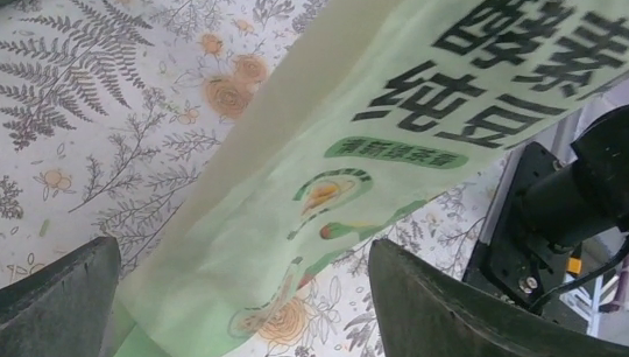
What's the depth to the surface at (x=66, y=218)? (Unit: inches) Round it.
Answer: 11 in.
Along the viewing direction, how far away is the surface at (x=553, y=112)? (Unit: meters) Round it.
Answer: 0.14 m.
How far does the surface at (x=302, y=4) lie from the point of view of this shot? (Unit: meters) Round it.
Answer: 0.50 m.
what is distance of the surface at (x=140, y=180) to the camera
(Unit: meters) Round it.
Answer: 0.32 m.
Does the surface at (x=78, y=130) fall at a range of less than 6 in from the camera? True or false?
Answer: False.
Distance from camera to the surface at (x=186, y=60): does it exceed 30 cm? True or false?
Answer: True.
